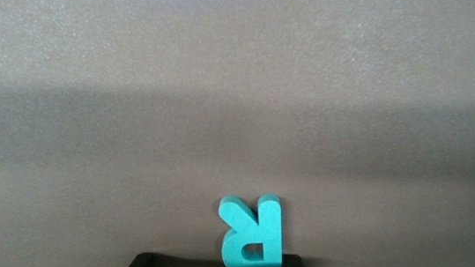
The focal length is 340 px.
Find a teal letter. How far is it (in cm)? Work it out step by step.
Position in the image: (248, 230)
Edge pixels: (225, 236), (281, 234)
Apparent size = sqrt((281 - 225)^2 + (236 - 234)^2) = 56 px
Real size: about 2.3 cm
Depth = focal length * real size / apparent size = 340 * 2.3 / 56 = 14.0 cm
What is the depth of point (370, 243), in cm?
15.0
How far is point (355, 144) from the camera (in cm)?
14.1
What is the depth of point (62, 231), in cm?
14.8
